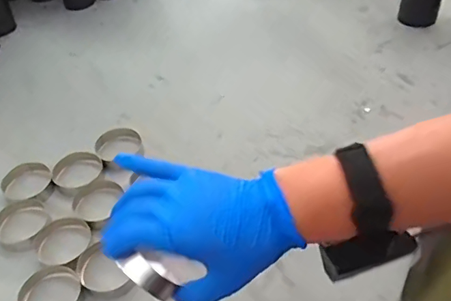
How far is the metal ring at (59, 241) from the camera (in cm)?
55.8
